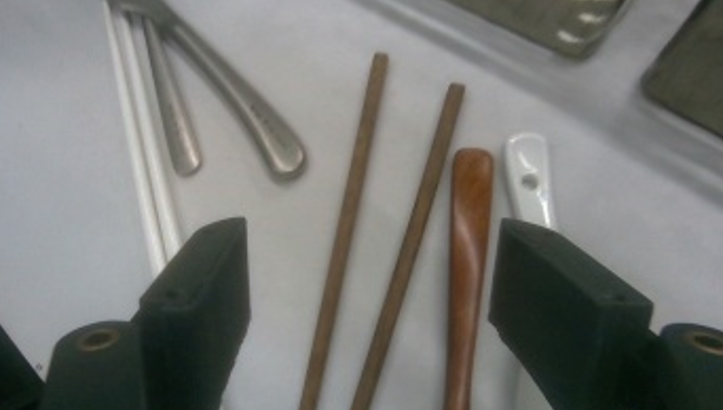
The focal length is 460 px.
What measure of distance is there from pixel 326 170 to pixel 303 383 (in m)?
0.09

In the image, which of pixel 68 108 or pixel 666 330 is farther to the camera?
pixel 68 108

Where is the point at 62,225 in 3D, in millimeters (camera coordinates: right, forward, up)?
(-134, 196, -9)

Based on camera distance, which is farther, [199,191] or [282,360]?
[199,191]

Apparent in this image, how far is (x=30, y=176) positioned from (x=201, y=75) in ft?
0.31

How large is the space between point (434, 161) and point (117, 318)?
0.14 meters

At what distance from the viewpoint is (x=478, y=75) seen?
0.21 metres

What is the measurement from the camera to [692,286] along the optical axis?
0.564 feet

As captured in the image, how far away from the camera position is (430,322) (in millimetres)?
172

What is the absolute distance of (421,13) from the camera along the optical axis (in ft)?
0.76

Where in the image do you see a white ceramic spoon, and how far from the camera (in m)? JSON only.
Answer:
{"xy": [529, 182], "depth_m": 0.190}

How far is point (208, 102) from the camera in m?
0.22

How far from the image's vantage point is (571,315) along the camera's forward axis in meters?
0.08

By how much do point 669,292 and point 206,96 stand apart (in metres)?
0.21

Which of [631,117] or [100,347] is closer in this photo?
[100,347]

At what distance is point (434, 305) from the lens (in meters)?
0.17

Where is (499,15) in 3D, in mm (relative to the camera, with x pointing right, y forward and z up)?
(63, 216, 86)

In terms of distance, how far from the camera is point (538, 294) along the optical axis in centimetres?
8.5

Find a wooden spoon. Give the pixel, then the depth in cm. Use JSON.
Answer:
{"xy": [468, 282], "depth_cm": 16.9}
